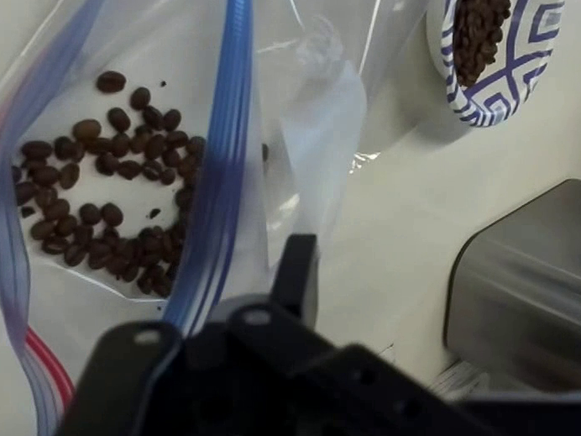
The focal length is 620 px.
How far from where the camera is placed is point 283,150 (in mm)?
316

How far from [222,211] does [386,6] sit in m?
0.199

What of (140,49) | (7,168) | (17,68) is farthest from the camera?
(140,49)

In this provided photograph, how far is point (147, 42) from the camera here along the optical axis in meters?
0.255

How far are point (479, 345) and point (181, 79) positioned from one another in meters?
0.359

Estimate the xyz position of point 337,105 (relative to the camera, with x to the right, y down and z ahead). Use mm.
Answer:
(17, -41, 221)

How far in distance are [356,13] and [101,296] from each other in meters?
0.190

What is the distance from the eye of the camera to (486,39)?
1.360ft

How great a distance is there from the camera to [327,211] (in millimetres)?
230

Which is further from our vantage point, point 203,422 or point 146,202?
point 146,202

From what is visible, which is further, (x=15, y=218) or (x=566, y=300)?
(x=566, y=300)

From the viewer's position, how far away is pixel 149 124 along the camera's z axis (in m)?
0.268

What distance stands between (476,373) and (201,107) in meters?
0.434

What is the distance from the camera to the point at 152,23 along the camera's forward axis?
0.253 m

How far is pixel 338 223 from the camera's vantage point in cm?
38.1

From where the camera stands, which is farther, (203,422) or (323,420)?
(203,422)

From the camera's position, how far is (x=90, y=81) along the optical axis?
0.246m

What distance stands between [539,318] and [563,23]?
9.98 inches

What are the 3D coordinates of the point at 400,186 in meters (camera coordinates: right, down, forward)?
(0.075, -0.022, 0.413)

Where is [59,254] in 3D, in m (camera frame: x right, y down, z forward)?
(-0.092, 0.014, 0.263)

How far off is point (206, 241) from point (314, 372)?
0.108 metres

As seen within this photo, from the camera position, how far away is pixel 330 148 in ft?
0.738

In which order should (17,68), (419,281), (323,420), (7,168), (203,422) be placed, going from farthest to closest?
(419,281) → (17,68) → (7,168) → (203,422) → (323,420)
